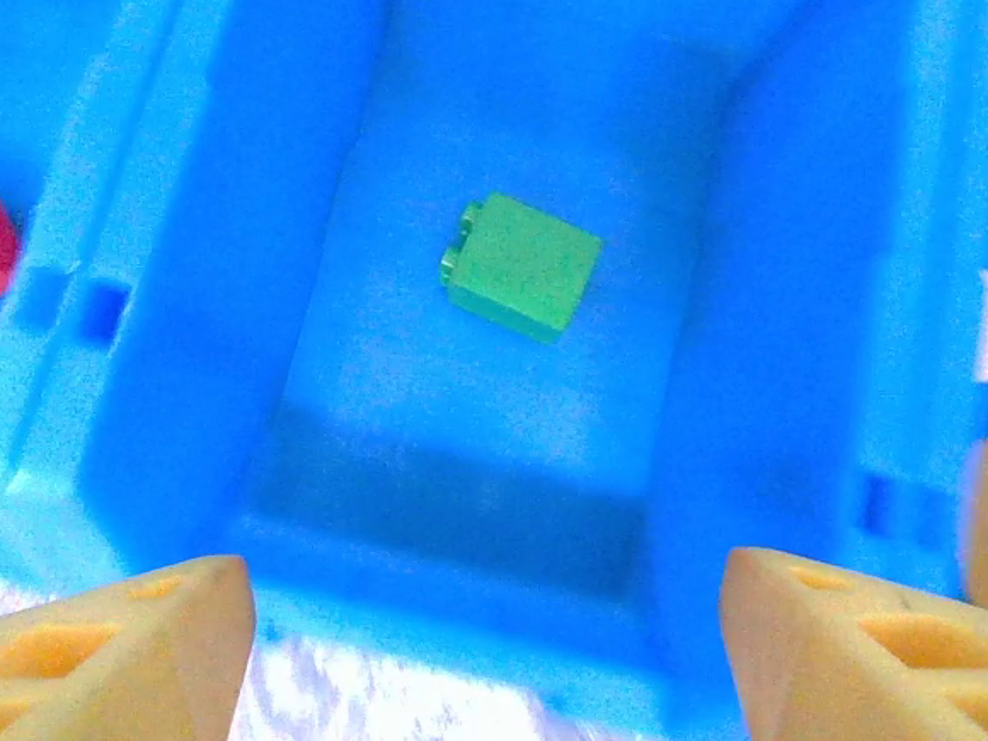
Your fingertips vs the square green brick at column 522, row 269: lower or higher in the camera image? lower
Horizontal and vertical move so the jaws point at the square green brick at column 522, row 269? right: 1.2 centimetres; up: 0.4 centimetres
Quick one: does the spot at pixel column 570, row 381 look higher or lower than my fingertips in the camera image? higher
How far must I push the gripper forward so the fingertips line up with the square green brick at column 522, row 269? 11.8 centimetres
